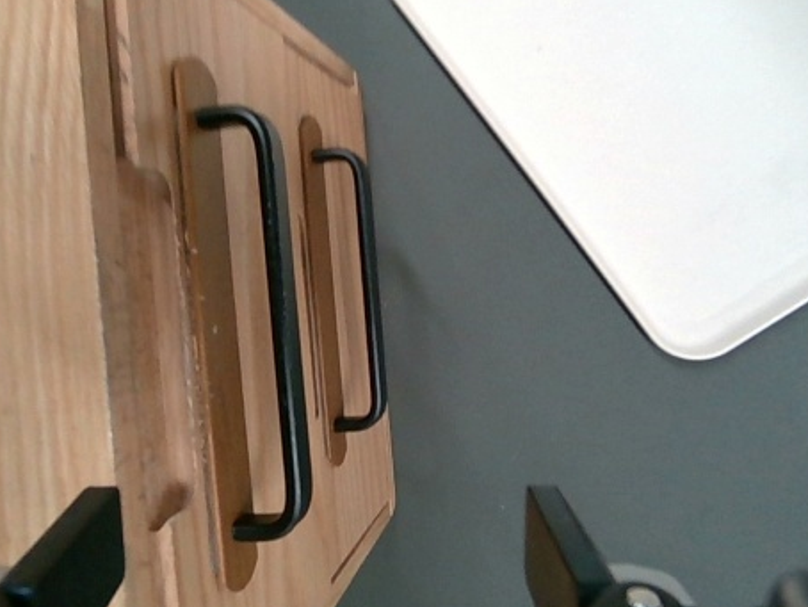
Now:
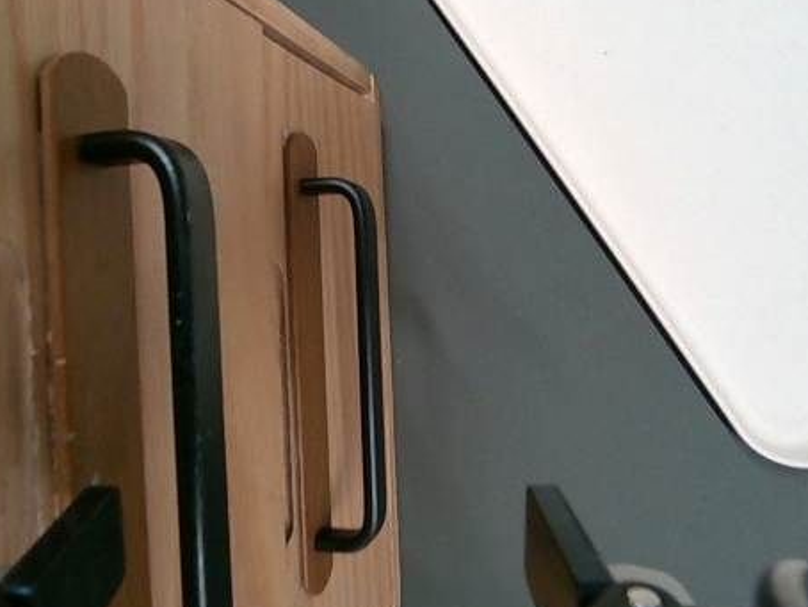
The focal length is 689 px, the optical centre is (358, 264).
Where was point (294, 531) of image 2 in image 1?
[319, 414]
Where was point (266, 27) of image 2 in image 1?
[284, 36]
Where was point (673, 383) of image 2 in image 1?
[602, 305]
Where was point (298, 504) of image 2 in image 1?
[320, 395]
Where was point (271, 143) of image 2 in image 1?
[291, 123]
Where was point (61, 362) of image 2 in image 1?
[194, 251]
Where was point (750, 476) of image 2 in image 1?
[662, 372]
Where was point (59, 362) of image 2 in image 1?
[193, 251]
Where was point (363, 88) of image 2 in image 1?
[349, 82]
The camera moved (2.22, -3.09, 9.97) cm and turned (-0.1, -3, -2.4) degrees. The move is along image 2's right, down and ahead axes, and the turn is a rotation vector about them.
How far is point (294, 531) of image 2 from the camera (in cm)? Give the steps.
In image 1: (319, 414)
Lens distortion: small
Corrected for the turn = (319, 414) rotated by (0.1, 3, 2.4) degrees = (349, 411)
Disparity in y = 411 - 531 = -120 px
Pixels from centre = 411 - 264 = 147 px
Depth = (focal length * move down - pixels from centre * move ahead) / disparity = (689 * (-3.09) - 147 * 9.97) / (-120) = (-2129.01 - 1465.59) / (-120) = -3594.6 / (-120) = 30.0 cm
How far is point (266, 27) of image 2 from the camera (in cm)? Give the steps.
In image 1: (284, 36)
Lens distortion: small
Corrected for the turn = (284, 36) rotated by (0.1, 3, 2.4) degrees = (330, 33)
Disparity in x = 330 - 266 = 64 px
Pixels from centre = 330 - 358 = -28 px
Depth = (focal length * move right - pixels from centre * move ahead) / disparity = (689 * 2.22 - (-28) * 9.97) / 64 = (1529.58 - (-279.16)) / 64 = 1808.74 / 64 = 28.3 cm
